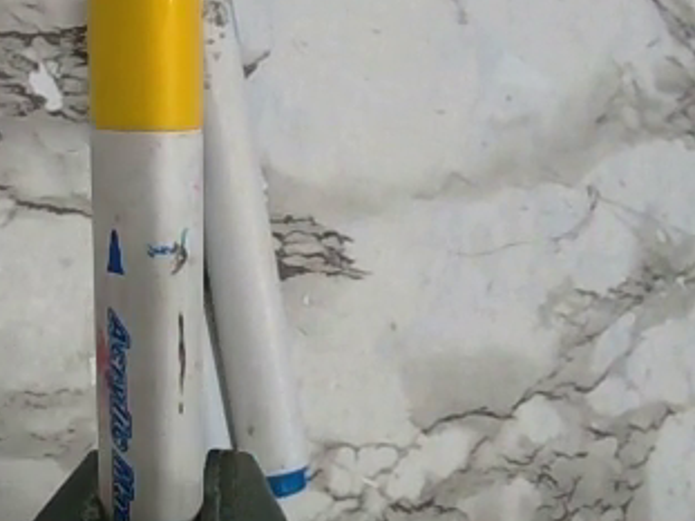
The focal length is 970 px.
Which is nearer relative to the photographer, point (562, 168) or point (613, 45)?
point (562, 168)

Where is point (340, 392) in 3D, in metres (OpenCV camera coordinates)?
(-0.002, 0.033, 0.238)

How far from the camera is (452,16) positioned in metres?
0.276

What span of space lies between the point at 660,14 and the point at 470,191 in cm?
11.9

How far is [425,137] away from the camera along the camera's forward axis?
0.870ft

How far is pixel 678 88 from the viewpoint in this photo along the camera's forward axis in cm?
35.4

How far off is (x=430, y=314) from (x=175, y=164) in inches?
6.90

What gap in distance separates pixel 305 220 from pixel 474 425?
81mm

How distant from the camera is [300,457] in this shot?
21.0cm

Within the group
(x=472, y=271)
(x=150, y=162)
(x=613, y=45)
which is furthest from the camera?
(x=613, y=45)

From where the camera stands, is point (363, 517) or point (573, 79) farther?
point (573, 79)

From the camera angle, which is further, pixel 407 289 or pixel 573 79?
pixel 573 79

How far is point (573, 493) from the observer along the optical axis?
0.300 meters

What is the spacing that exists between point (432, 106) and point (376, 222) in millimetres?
39

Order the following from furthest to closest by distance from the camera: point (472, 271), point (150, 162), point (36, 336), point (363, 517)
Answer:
point (472, 271), point (363, 517), point (36, 336), point (150, 162)

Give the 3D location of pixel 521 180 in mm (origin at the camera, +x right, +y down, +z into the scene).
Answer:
(49, -22, 292)

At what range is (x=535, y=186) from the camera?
0.296 meters

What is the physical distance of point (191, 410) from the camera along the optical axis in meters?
0.101

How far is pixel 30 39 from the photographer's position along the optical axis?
0.619 ft

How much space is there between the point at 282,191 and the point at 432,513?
0.095m

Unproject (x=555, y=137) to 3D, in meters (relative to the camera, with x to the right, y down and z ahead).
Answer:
(0.060, -0.036, 0.305)

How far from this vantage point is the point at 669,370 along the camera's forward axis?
0.341 meters

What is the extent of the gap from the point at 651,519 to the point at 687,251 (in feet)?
0.305
